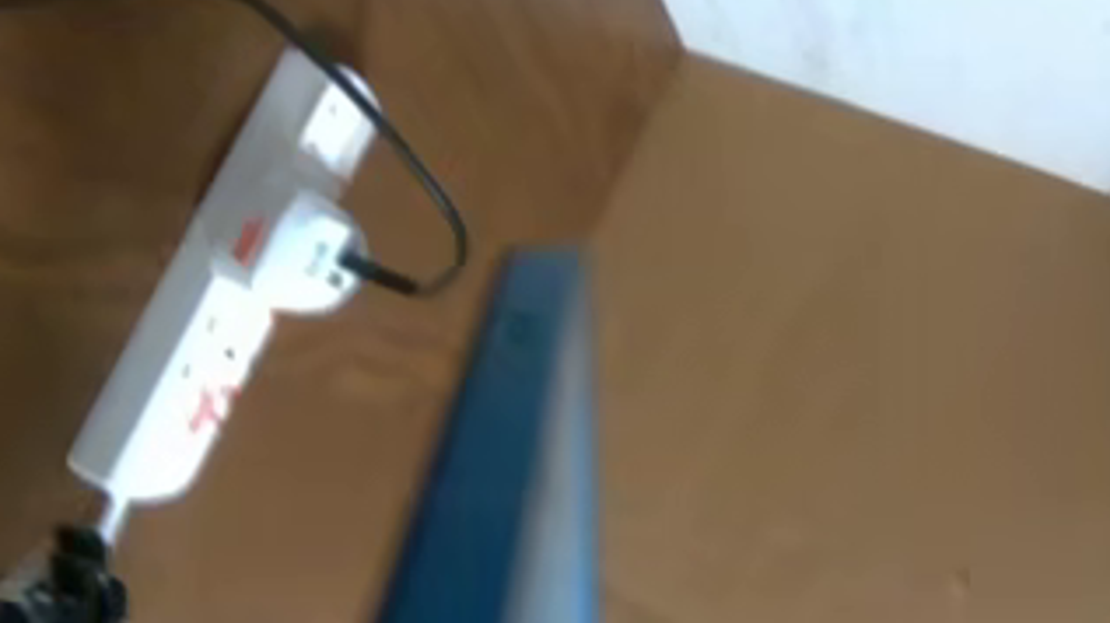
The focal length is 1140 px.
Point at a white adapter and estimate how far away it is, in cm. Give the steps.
Position in the image: (257, 271)
Edge pixels: (139, 503), (352, 105)
Size in pixels = √((352 − 139)² + (503 − 105)²) = 451 px
True size ≈ 19.6 cm
Distance from the camera = focal length × true size ÷ size in pixels = 1140 × 19.6 ÷ 451 = 49.5 cm
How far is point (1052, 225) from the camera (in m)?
0.82
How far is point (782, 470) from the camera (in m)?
0.82
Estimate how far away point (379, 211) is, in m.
0.63
